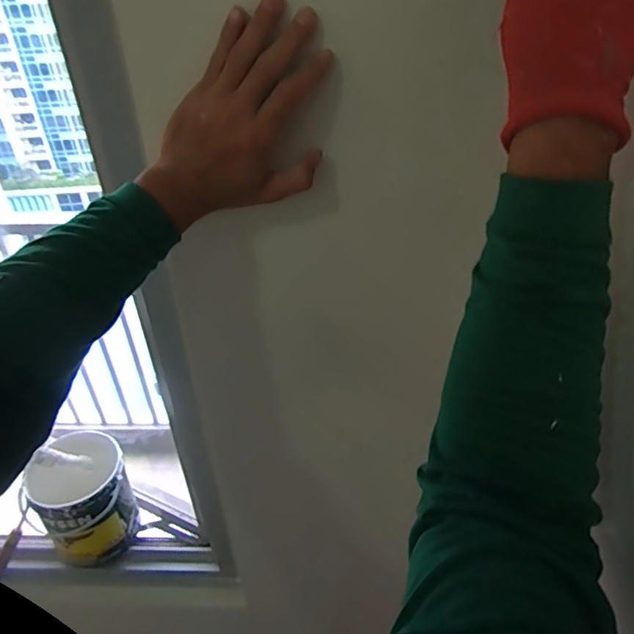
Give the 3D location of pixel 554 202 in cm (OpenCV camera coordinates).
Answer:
(12.7, -6.1, 28.3)

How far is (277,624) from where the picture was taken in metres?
1.040

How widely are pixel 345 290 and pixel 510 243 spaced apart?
11.70 inches

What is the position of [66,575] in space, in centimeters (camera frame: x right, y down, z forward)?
(-50.9, 52.6, 108.0)

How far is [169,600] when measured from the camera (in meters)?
1.077

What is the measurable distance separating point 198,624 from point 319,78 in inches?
41.43

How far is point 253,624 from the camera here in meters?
1.041

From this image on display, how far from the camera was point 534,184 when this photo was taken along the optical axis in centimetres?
28.8

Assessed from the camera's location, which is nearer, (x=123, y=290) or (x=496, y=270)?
(x=496, y=270)

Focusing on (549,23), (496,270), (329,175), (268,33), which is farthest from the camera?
(329,175)

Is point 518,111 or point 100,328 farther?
point 100,328

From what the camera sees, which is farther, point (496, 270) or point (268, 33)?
point (268, 33)

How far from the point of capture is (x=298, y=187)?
462 millimetres

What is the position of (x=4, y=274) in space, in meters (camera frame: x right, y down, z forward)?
(-0.217, -0.030, 0.368)

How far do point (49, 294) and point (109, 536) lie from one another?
0.793 meters

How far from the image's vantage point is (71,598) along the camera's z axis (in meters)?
1.087

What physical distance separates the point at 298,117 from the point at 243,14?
0.276 feet

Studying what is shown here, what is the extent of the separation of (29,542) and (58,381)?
0.883m

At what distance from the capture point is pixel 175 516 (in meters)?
1.145

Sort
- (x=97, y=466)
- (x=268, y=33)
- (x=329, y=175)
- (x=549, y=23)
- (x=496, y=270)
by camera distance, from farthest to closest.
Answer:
(x=97, y=466) > (x=329, y=175) > (x=268, y=33) > (x=496, y=270) > (x=549, y=23)

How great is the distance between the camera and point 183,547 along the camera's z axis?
1.092m

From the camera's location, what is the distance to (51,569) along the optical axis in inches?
42.32

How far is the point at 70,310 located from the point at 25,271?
40 mm
